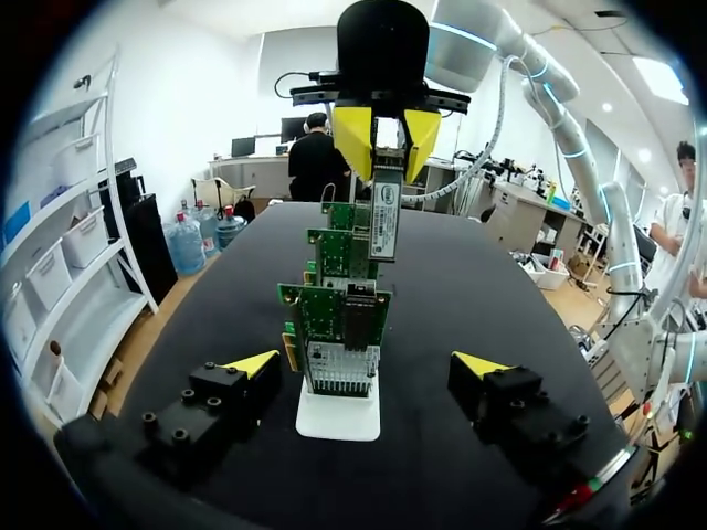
How far does the surface at (304, 326) sit from the optical module at (383, 221)? No need to be exact.
3in
Which is more close to camera, the surface at (548, 321) or the optical module at (383, 221)?
The optical module at (383, 221)
I need the depth offset of the surface at (431, 398) relative to the surface at (420, 98), please. No need to be exact.
3in
Is the distance from the camera to the surface at (544, 139) smaller than the distance from the camera to the surface at (304, 326)? Reply YES or NO.
NO
Camera-to-surface at (362, 305) range? No need to be exact.
5in
How far does the surface at (483, 120) lie from the point of view of this shot? No need to be exact.
90in
